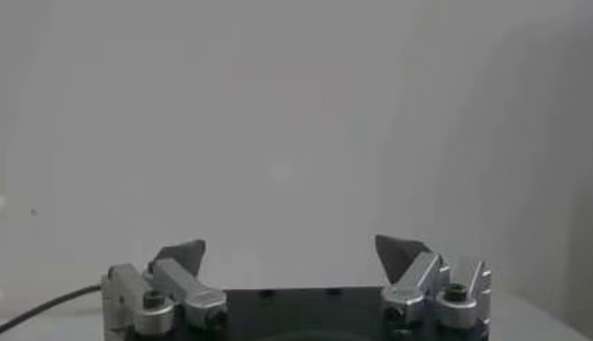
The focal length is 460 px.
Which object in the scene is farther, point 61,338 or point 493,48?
point 493,48

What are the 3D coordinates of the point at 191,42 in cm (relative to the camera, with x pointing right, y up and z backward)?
(-12.7, 15.5, -55.0)

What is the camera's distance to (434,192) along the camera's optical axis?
63.0cm

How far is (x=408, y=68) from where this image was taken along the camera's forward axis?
1.969 feet

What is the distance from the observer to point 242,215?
588mm

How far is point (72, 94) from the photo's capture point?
54.1 centimetres

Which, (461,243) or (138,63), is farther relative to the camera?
(461,243)

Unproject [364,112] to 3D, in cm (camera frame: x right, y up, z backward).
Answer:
(8.7, 7.5, -59.8)

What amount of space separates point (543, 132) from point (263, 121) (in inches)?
15.34

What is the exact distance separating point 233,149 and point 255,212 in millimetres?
85

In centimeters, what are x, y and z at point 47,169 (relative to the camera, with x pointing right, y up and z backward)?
(-30.2, 0.2, -54.8)

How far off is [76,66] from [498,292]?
632 mm

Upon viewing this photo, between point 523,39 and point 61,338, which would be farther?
point 523,39

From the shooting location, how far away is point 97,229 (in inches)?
22.28

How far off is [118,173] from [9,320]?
0.22 m

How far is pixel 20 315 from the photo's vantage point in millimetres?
546

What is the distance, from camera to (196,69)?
1.823 ft

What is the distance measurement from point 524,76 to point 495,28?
0.08 m

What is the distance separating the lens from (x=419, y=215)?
63.1cm

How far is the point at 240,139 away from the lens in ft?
1.89

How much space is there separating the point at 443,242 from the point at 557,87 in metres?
0.27
